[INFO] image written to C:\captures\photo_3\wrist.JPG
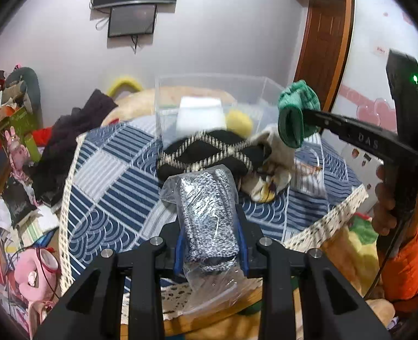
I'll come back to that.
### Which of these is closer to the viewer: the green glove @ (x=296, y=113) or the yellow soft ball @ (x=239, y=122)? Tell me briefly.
The green glove is nearer the lens.

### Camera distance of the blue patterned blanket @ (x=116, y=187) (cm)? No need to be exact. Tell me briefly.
The depth is 19 cm.

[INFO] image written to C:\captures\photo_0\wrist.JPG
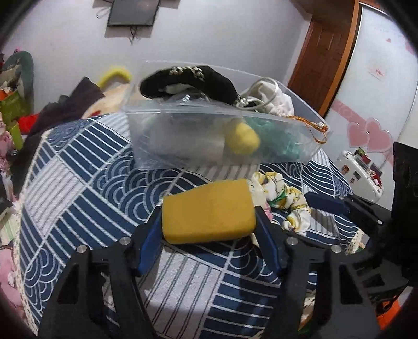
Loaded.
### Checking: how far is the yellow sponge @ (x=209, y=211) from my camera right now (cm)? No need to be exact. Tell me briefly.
The yellow sponge @ (x=209, y=211) sits about 11 cm away.

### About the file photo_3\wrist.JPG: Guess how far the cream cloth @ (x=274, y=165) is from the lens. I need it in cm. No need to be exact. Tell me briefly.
Around 22 cm.

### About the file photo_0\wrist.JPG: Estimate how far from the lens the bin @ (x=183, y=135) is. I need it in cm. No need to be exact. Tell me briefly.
Close to 13 cm.

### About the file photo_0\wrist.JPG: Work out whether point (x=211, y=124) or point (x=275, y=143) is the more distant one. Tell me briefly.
Point (x=275, y=143) is deeper.

